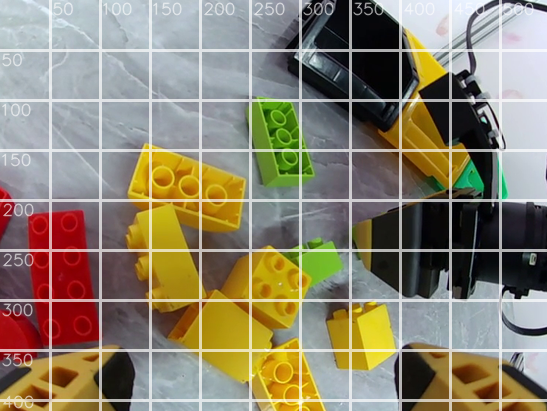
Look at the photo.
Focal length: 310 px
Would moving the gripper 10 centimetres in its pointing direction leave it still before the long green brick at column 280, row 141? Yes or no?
Yes
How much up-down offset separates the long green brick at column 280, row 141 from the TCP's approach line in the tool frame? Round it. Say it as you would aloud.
Up: three centimetres
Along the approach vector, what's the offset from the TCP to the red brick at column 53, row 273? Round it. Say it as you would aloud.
Three centimetres
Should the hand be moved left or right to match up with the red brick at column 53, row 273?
Left
